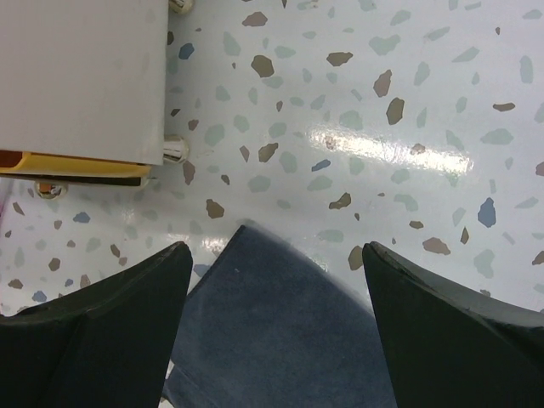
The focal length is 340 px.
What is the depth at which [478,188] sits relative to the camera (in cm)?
24.7

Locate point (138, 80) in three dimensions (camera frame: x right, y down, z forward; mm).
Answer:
(-75, -69, 178)

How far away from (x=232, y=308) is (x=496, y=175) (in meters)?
0.232

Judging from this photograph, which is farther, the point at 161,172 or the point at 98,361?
the point at 161,172

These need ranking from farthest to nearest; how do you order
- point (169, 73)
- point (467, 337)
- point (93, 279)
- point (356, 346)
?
point (93, 279) > point (169, 73) > point (356, 346) > point (467, 337)

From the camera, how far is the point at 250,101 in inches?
11.01

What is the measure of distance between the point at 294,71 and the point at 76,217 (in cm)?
25.1

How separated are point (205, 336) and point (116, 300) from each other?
23.2 centimetres

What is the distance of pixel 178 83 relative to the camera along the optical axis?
29.2 cm

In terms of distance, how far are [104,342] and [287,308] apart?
0.693 feet

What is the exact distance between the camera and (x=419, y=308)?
90 millimetres

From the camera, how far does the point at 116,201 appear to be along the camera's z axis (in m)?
0.316

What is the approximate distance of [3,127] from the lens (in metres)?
0.114

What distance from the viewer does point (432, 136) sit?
0.251 metres

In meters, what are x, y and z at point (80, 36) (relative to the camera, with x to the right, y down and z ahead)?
(-0.083, -0.073, 0.138)

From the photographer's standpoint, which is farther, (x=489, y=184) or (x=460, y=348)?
(x=489, y=184)

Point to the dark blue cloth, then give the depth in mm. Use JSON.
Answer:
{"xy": [272, 340], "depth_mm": 283}

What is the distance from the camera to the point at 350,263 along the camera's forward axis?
0.898ft
